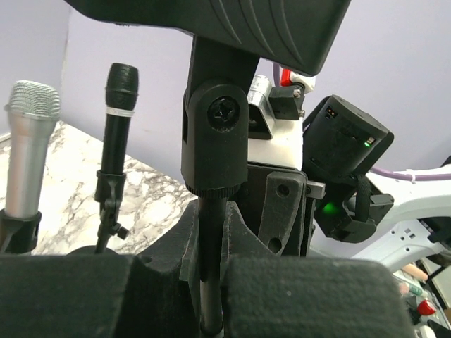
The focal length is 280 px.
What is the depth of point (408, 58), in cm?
58.9
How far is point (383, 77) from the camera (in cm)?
61.6
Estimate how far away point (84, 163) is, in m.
0.686
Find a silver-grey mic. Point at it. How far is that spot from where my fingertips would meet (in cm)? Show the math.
Where the fingertips would meet: pixel (215, 207), depth ≈ 14.9 cm
Silver-grey mic: pixel (32, 108), depth ≈ 28.5 cm
Forward = object depth − fingertip depth = 28.5 − 14.9 = 13.6 cm
Right of the fingertips ≈ -19.7 cm
Down from the fingertips ≈ -8.5 cm
Straight-line distance = √(forward² + right² + down²) = √(13.6² + (-19.7)² + (-8.5)²) = 25.4 cm
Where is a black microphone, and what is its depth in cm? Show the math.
Pixel: (121, 91)
Opposite edges: (109, 238), (122, 64)
Size in pixels = √((122 − 109)² + (238 − 64)²) = 174 px
True size ≈ 25.7 cm
Distance = focal length × true size / size in pixels = 280 × 25.7 / 174 = 41.4 cm
